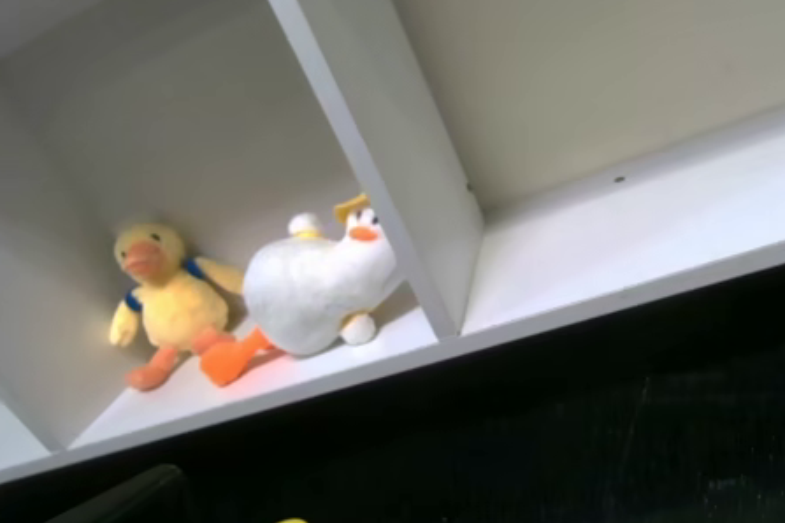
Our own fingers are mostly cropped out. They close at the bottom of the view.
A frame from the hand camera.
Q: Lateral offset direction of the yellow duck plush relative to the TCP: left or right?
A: left
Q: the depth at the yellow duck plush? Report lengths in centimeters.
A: 44.8
